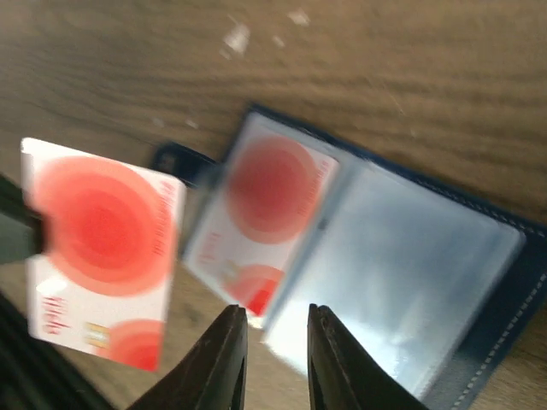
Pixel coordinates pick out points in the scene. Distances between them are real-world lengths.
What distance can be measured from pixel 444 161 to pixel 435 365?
8.1 centimetres

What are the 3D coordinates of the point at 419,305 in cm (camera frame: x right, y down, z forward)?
(5.7, 3.9, 12.7)

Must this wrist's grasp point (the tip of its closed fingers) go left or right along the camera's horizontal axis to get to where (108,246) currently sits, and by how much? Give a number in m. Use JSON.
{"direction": "left", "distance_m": 0.060}

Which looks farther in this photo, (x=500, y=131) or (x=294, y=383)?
(x=294, y=383)

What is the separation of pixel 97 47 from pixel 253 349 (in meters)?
0.275

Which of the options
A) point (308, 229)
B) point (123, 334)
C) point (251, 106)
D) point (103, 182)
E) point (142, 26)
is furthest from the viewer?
point (142, 26)

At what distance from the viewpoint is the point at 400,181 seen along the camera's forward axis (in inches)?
5.30

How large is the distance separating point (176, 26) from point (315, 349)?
23.5 cm

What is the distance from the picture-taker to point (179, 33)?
0.231 meters

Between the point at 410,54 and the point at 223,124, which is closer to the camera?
the point at 410,54

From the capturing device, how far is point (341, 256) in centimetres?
14.3

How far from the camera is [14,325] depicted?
305 mm

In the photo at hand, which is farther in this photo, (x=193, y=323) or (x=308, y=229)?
(x=193, y=323)

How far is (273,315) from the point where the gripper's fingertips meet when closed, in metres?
0.067

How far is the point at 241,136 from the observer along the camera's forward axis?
181mm

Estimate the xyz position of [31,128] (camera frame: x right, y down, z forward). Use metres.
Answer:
(-0.240, -0.076, 0.329)

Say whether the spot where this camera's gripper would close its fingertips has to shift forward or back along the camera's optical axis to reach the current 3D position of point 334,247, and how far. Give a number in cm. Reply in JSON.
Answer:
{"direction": "forward", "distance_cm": 5.0}

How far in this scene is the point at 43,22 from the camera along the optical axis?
0.338m

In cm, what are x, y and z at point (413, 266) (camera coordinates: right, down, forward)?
(5.5, 2.4, 12.9)

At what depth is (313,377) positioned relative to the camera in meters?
0.088

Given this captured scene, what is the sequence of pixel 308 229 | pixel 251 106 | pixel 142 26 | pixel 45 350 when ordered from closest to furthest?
pixel 308 229 → pixel 251 106 → pixel 142 26 → pixel 45 350

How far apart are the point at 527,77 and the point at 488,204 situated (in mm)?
51

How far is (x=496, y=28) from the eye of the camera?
0.441 feet

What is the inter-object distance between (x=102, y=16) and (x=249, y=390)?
312 mm

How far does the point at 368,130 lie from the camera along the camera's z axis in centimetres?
15.7

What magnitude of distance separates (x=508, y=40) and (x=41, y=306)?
0.214 meters

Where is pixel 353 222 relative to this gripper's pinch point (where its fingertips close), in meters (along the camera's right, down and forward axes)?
(0.033, -0.027, 0.047)
